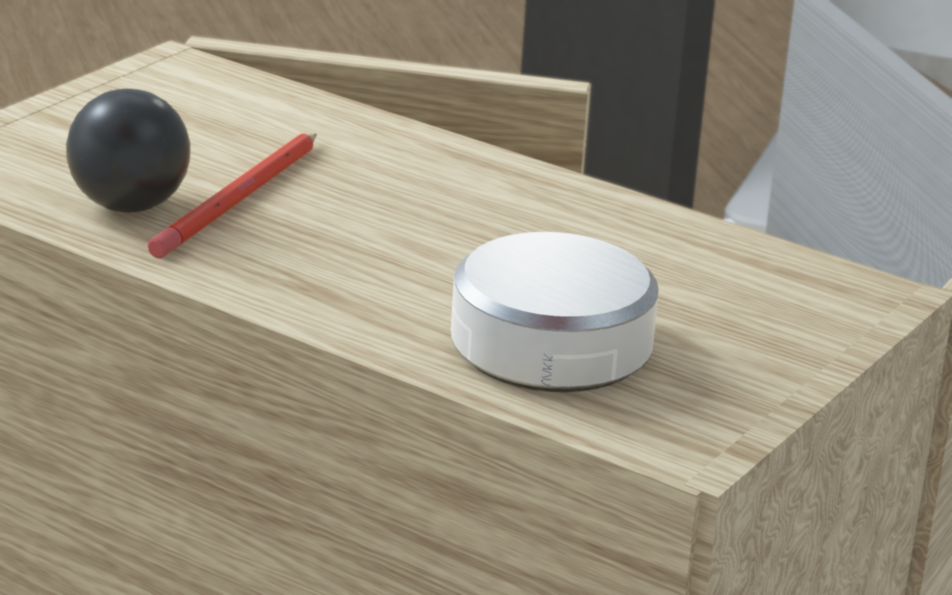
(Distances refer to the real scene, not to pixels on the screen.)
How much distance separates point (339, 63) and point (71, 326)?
0.878 feet

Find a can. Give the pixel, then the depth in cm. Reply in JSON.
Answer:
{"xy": [554, 312], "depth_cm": 93.7}

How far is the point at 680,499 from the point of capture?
2.923 feet

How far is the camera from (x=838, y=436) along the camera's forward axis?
3.206 feet

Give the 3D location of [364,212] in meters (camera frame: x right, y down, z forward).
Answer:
(-0.052, -0.040, 1.092)

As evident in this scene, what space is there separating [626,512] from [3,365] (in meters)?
0.340

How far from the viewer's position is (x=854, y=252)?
2.401m

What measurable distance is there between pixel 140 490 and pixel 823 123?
148.9 cm

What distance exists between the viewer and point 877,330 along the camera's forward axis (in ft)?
3.324

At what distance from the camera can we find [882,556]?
1.077m

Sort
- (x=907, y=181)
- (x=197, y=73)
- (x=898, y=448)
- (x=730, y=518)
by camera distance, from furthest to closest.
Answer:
(x=907, y=181) > (x=197, y=73) > (x=898, y=448) > (x=730, y=518)

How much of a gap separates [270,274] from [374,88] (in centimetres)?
25.5

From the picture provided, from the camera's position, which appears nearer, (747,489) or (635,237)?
(747,489)

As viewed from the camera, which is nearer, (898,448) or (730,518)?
(730,518)

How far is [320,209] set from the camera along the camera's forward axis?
1.092 m

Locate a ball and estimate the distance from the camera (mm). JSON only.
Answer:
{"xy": [128, 150], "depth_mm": 1042}

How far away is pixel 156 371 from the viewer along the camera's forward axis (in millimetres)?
1035

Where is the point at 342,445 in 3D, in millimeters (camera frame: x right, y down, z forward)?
(-56, 63, 985)

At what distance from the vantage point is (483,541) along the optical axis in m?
0.958
